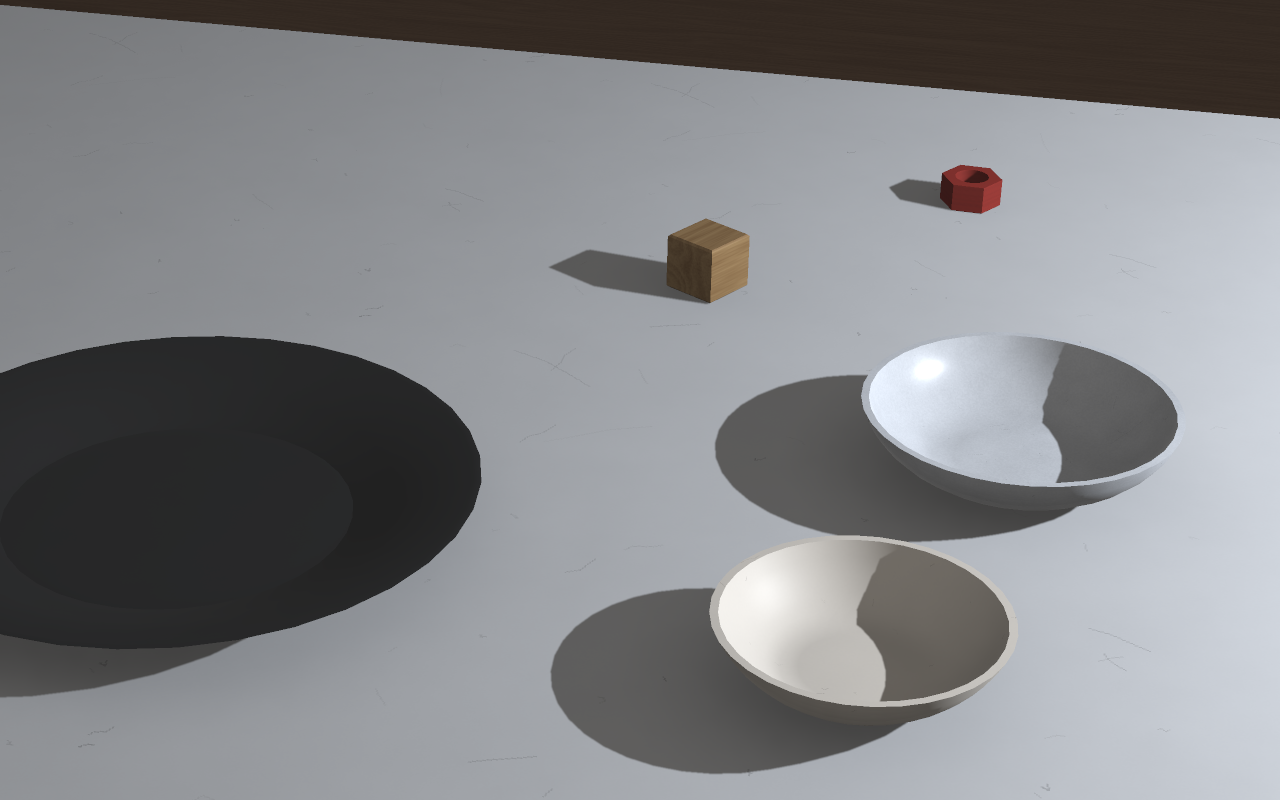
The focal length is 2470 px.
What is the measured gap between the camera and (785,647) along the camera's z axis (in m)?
0.859

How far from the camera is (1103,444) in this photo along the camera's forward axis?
98.8 cm

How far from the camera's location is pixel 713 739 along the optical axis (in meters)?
0.818

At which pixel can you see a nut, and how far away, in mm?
(971, 189), 1192 mm

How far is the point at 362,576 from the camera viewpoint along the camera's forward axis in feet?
2.868

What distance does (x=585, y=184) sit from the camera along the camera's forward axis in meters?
1.218

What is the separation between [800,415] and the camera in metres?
1.015

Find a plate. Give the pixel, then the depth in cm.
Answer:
[216,489], 94.5 cm

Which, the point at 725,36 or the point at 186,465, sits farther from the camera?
the point at 725,36

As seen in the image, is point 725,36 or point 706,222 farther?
point 725,36

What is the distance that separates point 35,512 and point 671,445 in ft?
0.818

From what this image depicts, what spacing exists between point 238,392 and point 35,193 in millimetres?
253

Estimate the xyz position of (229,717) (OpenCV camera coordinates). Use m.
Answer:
(-0.137, 0.106, 0.823)

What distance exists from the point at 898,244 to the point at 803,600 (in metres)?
0.329

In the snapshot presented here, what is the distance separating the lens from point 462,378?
103.7 centimetres

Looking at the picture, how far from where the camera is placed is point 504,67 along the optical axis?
1356mm

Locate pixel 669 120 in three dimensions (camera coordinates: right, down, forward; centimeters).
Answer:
(1.5, -14.7, 129.4)

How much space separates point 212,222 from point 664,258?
0.709 feet

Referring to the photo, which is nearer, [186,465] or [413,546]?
[413,546]
